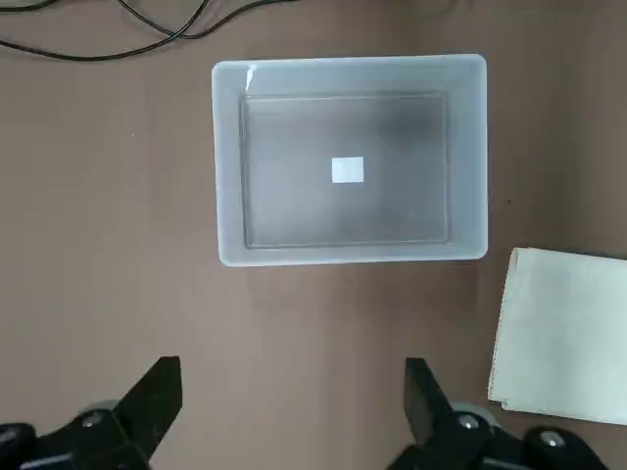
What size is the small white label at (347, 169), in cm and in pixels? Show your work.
Real span ≈ 4.4 cm
Edge pixels: (332, 169), (362, 169)
Apparent span = 362 − 332 = 30 px
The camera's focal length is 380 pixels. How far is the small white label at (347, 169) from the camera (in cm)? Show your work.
Distance from the camera = focal length × real span / apparent span = 380 × 4.4 / 30 = 55.7 cm
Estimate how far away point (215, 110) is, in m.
0.44
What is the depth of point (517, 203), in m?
0.55
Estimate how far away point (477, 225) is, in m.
0.47
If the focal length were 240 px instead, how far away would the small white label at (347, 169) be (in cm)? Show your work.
Distance from the camera = focal length × real span / apparent span = 240 × 4.4 / 30 = 35.2 cm
